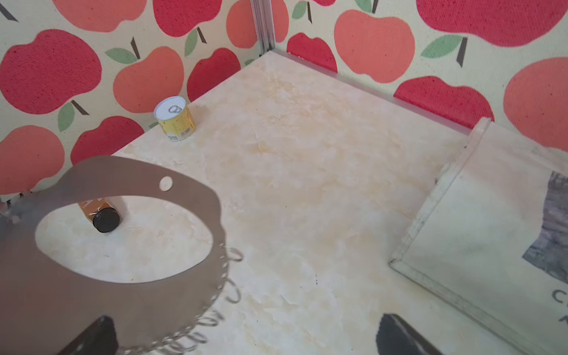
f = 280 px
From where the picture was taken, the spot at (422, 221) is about 36.3cm away.
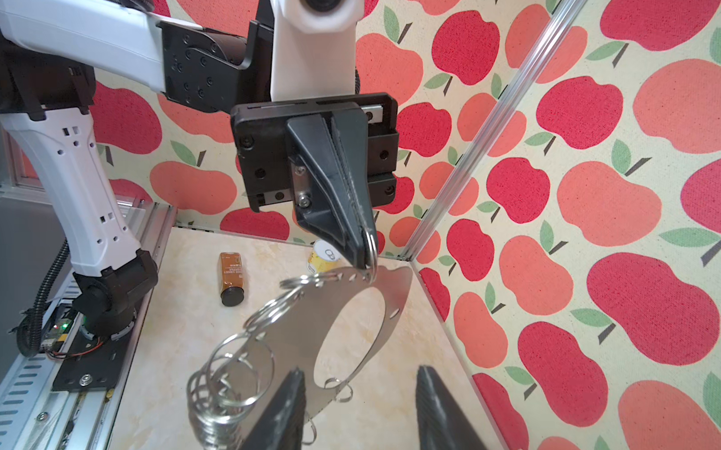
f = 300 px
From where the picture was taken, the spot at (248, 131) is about 15.4cm away.
